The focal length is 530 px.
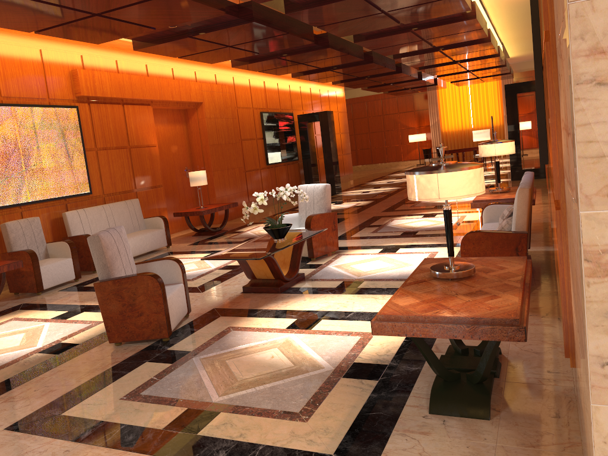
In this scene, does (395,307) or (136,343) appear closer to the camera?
(395,307)

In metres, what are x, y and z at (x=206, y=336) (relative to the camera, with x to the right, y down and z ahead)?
(-0.83, 1.10, 4.46)

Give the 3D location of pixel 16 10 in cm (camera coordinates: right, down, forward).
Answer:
(-306, -210, 561)

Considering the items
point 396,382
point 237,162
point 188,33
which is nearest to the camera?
point 396,382

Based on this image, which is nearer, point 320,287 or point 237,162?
point 320,287

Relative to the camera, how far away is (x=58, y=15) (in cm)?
594

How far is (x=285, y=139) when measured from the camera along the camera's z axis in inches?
609

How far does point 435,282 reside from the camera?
122 inches

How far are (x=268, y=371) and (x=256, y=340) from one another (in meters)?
0.65

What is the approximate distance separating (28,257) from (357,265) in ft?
13.6

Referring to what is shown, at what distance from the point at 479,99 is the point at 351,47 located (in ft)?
50.4

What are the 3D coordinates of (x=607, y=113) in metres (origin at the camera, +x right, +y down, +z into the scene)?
(0.85, -0.26, 1.48)

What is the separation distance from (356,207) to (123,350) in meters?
8.22

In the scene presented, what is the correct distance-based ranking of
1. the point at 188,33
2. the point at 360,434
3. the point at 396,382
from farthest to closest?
the point at 188,33 > the point at 396,382 > the point at 360,434

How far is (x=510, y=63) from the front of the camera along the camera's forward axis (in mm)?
23642

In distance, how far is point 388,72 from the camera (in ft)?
50.1

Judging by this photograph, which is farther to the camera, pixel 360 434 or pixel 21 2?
pixel 21 2

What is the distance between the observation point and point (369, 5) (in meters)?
7.09

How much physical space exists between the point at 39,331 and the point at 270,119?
33.7ft

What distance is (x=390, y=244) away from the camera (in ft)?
24.2

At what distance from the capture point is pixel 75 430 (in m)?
3.08

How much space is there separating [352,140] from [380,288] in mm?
22709

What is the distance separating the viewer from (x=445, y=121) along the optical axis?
25421 mm
